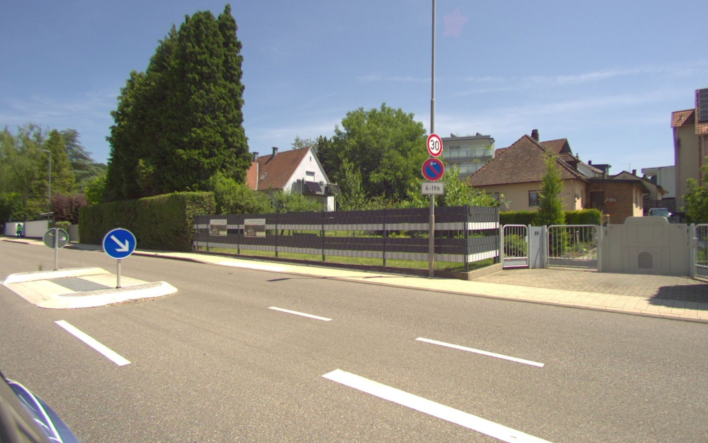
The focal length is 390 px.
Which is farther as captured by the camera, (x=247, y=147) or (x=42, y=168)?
(x=42, y=168)

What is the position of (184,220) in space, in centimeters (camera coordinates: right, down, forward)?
(-823, -4, 1920)

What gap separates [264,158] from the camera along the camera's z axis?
45.6m

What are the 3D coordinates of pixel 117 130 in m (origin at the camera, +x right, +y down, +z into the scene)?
(-17.16, -6.44, 28.64)

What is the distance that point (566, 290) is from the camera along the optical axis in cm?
825

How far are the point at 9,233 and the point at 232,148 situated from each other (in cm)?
4564

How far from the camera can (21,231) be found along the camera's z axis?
43.7m

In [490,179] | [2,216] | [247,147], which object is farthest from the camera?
[2,216]

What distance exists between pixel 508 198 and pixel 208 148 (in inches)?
882

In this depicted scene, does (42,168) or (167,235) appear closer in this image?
(167,235)

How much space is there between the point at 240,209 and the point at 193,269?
6.97m

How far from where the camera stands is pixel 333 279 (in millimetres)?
10394

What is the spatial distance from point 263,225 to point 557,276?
10.2 metres

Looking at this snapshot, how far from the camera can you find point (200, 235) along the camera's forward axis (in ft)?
60.7

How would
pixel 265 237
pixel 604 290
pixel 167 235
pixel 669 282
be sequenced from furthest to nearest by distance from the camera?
pixel 167 235 > pixel 265 237 > pixel 669 282 > pixel 604 290

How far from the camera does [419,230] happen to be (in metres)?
10.6

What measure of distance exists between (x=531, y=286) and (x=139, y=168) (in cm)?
2151

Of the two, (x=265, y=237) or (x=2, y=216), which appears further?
(x=2, y=216)

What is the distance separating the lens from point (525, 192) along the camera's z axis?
30.3 metres

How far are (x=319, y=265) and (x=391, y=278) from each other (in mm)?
3412

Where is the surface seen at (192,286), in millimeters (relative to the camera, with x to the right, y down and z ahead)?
(-4056, 1571, 9907)

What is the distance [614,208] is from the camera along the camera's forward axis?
1160 inches

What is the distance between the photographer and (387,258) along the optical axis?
11.3m
